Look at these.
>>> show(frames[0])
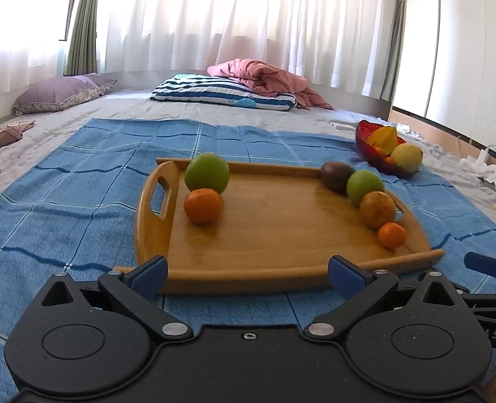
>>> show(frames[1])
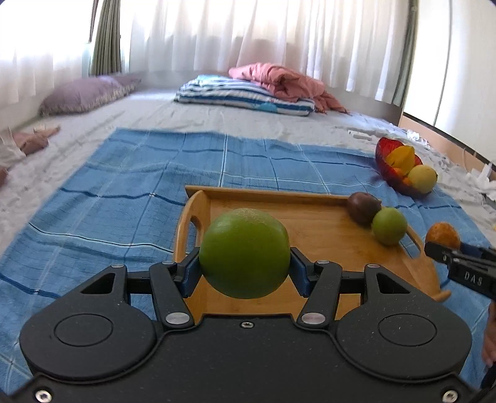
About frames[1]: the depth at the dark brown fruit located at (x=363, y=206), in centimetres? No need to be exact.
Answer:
approximately 36 cm
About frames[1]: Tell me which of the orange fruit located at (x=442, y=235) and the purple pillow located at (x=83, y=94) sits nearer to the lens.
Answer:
the orange fruit
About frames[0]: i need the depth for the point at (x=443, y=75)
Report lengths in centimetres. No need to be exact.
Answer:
approximately 102 cm
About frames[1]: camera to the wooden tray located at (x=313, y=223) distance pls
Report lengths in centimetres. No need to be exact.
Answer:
approximately 36 cm
